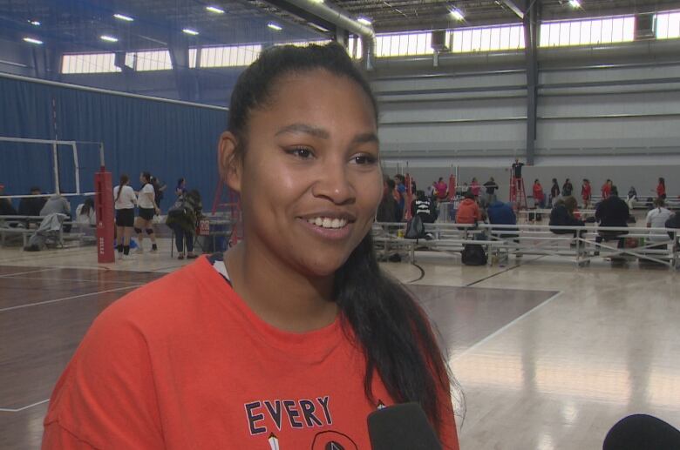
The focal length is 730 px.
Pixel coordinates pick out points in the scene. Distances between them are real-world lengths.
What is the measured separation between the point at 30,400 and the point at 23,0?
15633 mm

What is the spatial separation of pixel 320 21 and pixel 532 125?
10445 millimetres

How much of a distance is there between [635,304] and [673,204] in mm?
20818

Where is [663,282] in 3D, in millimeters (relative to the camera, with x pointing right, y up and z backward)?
(4802, -855, -10797)

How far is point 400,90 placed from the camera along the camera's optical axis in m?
35.2

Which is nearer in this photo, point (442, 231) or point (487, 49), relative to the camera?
point (442, 231)

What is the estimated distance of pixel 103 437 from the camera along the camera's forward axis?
1038 millimetres

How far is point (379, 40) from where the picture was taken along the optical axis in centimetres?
3581

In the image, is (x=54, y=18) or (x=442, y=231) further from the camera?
(x=54, y=18)

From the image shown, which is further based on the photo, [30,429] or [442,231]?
[442,231]

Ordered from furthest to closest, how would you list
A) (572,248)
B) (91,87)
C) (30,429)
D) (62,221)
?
(91,87), (62,221), (572,248), (30,429)

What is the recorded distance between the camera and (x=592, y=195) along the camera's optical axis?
32438mm

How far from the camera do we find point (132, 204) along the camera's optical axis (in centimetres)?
1418

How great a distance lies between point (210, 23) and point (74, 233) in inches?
391

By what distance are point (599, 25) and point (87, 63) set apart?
2225 centimetres

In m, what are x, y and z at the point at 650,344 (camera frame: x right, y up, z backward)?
(2.85, -1.10, -6.66)

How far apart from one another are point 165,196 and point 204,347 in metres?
23.1

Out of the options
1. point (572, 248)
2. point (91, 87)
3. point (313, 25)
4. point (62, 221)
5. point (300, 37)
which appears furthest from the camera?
point (313, 25)

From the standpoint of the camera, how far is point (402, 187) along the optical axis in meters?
18.6

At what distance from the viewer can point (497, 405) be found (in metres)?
4.84

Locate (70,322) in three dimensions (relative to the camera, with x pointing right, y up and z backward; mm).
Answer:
(-2859, -1035, -7695)

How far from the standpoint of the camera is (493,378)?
5488 millimetres

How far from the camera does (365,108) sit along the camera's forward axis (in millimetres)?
1312
